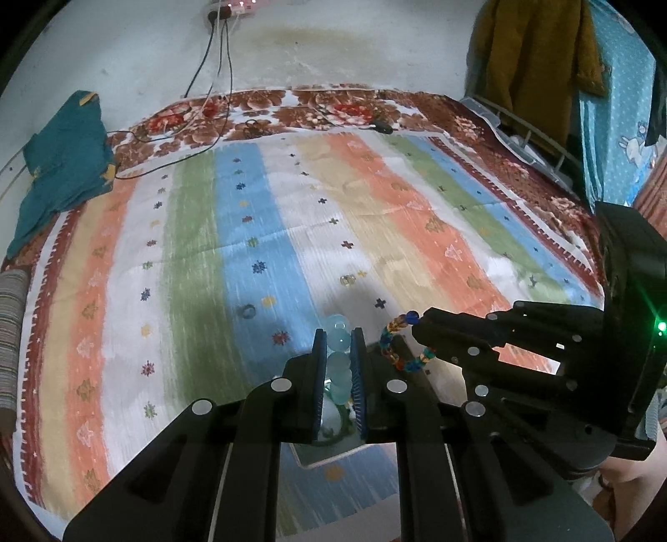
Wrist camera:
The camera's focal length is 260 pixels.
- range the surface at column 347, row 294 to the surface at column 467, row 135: 39 in
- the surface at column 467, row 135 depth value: 35 in
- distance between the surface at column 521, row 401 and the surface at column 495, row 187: 31 in
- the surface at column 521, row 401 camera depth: 3 in
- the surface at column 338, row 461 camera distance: 8 in
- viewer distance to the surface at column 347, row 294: 14 in
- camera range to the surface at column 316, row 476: 8 in
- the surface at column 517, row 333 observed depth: 5 in
